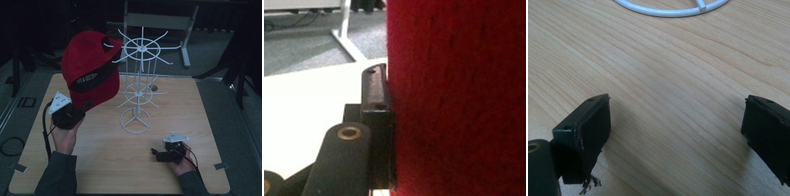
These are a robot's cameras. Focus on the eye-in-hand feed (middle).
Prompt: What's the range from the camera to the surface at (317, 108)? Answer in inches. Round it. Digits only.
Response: 17

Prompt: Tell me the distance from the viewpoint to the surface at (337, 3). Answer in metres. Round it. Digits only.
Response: 1.76

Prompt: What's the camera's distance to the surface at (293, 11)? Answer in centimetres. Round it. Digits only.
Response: 206

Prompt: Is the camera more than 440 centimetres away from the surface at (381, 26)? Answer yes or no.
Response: no

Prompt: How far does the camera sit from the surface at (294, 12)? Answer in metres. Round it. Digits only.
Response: 2.09

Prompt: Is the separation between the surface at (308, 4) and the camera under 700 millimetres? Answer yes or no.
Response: no

